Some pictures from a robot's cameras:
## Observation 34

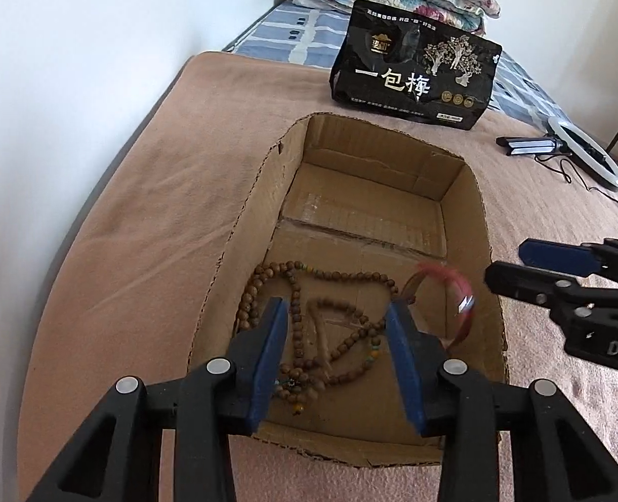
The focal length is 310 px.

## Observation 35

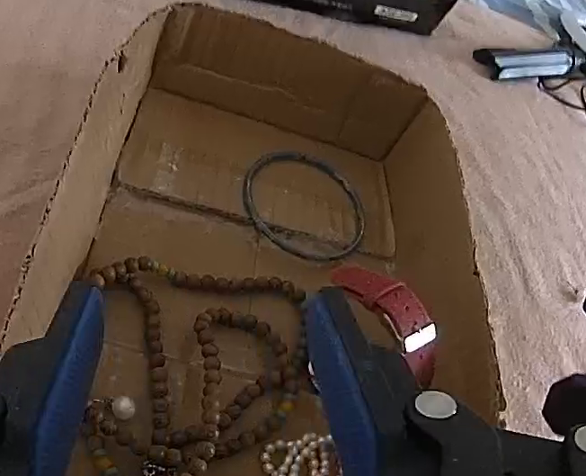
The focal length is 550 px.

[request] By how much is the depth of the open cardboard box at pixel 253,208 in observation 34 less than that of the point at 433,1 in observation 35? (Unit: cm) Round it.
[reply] 25 cm
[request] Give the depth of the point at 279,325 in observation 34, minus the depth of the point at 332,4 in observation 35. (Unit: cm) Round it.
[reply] -33 cm
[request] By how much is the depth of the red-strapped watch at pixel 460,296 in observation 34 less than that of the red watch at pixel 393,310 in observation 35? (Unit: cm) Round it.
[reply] 3 cm
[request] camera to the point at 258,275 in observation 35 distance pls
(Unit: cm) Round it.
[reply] 26 cm
